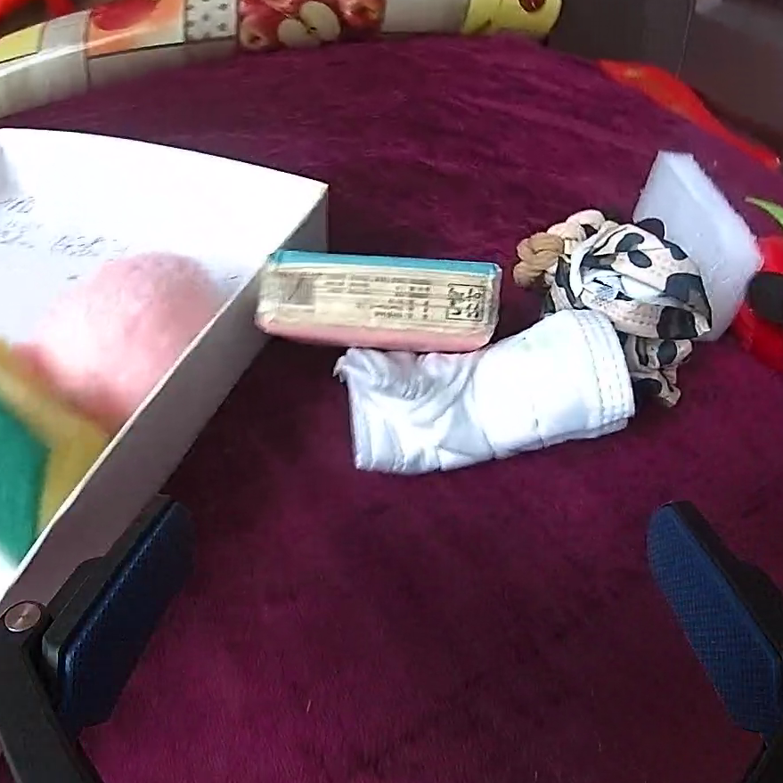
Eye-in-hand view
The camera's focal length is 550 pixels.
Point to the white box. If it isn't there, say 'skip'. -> (214, 344)
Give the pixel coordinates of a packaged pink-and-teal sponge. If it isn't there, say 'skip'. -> (380, 305)
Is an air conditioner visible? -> no
